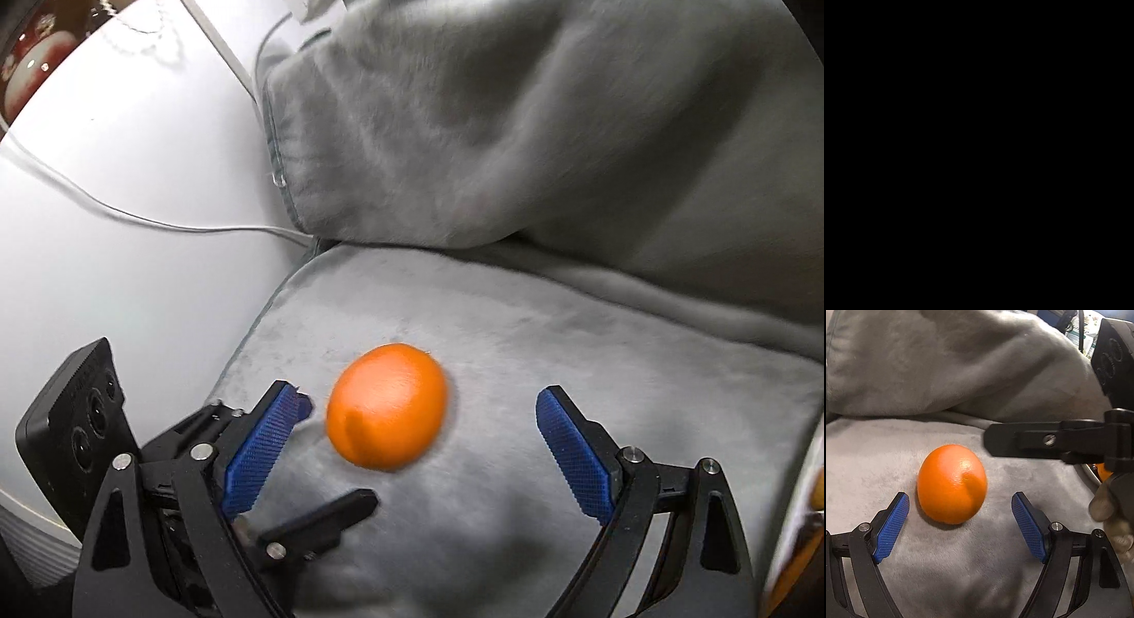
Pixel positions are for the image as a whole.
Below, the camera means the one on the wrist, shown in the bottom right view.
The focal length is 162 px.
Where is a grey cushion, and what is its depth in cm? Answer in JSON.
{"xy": [845, 476], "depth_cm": 14.4}
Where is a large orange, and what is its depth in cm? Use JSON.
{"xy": [952, 483], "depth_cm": 11.9}
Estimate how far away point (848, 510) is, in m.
0.121
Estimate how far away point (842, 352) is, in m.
0.134
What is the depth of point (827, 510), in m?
0.111
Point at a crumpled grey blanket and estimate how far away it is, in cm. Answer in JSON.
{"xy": [951, 360], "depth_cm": 18.5}
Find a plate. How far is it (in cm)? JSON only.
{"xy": [1089, 474], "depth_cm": 23.8}
